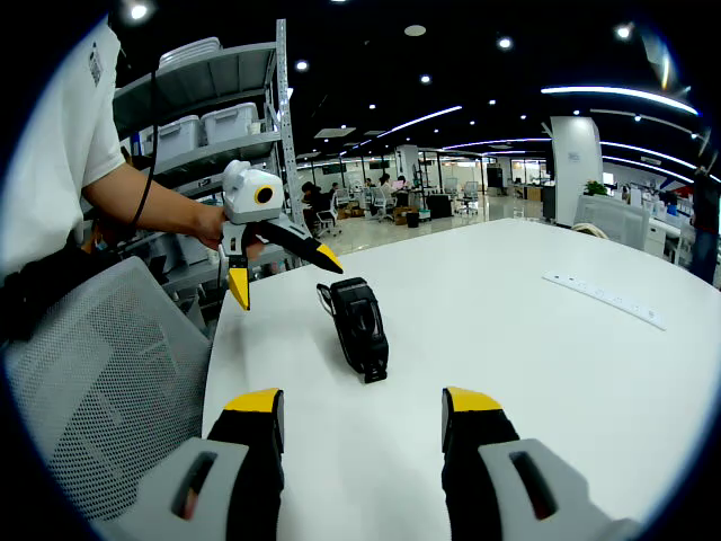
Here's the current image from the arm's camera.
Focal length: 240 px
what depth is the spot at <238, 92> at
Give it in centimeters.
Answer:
The camera sees the spot at <238, 92> at a depth of 105.3 centimeters.
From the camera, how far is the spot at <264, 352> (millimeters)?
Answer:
The distance from the camera to the spot at <264, 352> is 291 millimeters.
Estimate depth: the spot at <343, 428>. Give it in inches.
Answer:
The distance between the lens and the spot at <343, 428> is 6.9 inches.
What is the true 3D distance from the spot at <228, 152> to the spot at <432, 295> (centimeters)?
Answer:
The spot at <228, 152> and the spot at <432, 295> sit about 104.4 centimeters from each other.
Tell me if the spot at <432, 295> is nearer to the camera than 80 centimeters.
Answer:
Yes
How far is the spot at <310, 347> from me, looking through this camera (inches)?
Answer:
Seen from the camera, the spot at <310, 347> lies at a depth of 11.6 inches.
